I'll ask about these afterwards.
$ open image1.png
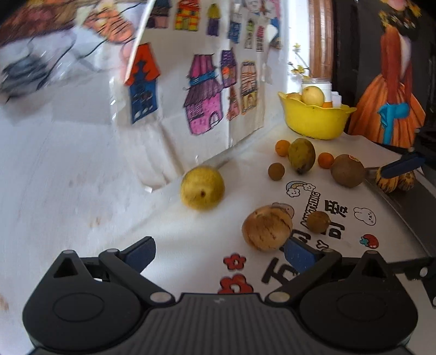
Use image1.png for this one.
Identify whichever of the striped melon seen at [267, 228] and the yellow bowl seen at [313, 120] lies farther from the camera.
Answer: The yellow bowl, by depth.
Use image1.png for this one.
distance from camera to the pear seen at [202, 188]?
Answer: 22.1 centimeters, roughly.
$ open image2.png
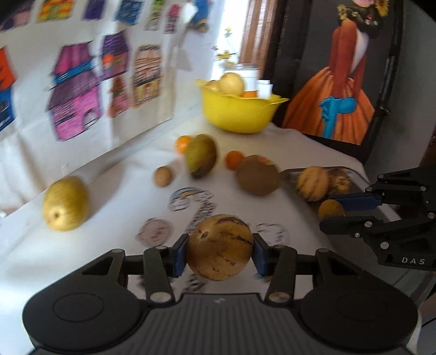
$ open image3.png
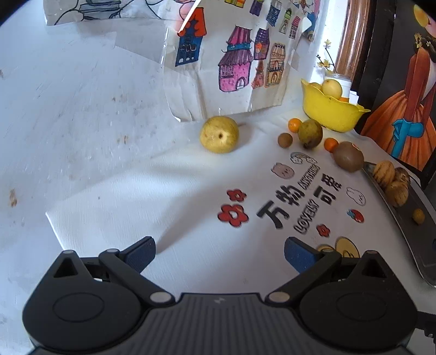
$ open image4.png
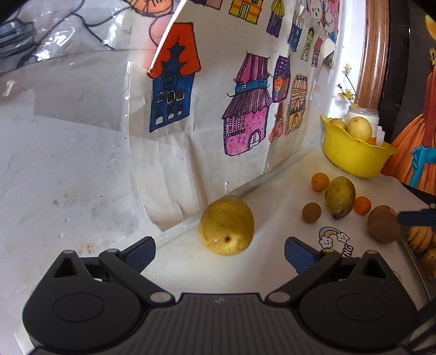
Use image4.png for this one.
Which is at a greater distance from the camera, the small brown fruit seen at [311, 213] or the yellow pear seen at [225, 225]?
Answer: The small brown fruit is deeper.
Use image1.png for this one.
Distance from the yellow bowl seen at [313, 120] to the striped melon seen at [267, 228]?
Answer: 36.8 centimeters
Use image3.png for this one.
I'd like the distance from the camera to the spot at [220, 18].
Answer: It's about 19.5 centimeters away.
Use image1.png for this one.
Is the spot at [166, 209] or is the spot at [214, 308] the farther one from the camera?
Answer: That would be the spot at [166, 209].
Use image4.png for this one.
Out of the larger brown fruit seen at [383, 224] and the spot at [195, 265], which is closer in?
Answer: The spot at [195, 265] is closest.
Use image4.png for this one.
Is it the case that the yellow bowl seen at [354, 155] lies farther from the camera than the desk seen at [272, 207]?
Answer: yes
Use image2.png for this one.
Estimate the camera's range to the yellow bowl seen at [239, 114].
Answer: Its depth is about 40.1 centimeters.
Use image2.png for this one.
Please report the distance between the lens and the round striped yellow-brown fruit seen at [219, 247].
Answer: Estimated at 12.3 centimeters.
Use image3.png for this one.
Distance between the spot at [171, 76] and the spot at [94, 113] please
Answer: It comes to 9.9 centimeters.
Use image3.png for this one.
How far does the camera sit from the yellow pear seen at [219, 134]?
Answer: I'd say 25.2 centimeters.
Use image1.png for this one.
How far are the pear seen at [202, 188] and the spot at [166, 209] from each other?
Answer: About 6.4 centimeters, straight-line.
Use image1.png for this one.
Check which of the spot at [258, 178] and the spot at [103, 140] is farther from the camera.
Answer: That's the spot at [258, 178].
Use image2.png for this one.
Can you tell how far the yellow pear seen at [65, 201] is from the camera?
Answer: The camera is 14.9 centimeters from the yellow pear seen at [65, 201].
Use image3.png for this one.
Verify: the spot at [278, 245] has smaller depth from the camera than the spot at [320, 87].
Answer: yes
